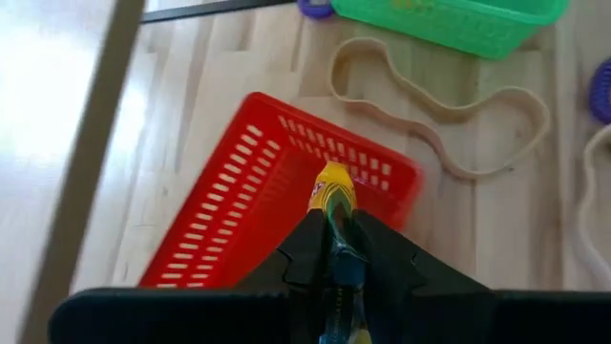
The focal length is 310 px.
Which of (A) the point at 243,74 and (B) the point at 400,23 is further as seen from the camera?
(A) the point at 243,74

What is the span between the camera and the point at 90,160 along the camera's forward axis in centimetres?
29.6

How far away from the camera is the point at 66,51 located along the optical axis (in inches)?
13.61

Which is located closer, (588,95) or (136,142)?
(588,95)

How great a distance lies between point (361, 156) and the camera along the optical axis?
174 millimetres

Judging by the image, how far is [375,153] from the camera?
0.526 ft

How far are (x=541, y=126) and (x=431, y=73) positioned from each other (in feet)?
0.24

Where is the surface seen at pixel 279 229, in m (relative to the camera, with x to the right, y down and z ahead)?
(-0.020, 0.039, 0.219)

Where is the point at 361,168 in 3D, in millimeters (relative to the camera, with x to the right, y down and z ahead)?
(32, -4, 187)

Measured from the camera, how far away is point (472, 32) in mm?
185

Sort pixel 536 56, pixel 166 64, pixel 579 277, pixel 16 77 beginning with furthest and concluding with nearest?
pixel 16 77 → pixel 166 64 → pixel 536 56 → pixel 579 277

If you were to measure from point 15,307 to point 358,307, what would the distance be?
1.155 feet

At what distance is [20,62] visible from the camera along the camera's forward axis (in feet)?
1.21

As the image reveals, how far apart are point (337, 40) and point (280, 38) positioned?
0.165 feet

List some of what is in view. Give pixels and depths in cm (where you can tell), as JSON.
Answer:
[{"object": "yellow crayon pack", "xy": [332, 191]}, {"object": "red basket", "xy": [247, 200], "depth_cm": 22.1}]

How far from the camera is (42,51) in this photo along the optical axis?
1.182ft

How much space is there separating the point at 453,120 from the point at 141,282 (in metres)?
0.22

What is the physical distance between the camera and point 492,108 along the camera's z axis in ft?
0.65
